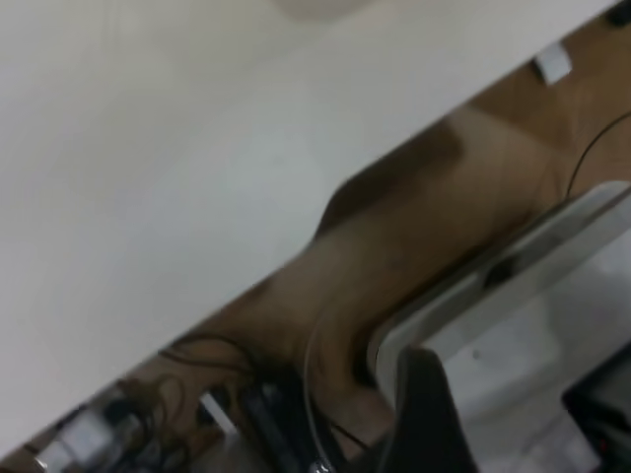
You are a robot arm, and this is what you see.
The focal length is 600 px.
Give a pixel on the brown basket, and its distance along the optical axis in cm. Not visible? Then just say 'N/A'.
N/A
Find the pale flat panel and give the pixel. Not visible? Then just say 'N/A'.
(x=513, y=325)
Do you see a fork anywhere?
no
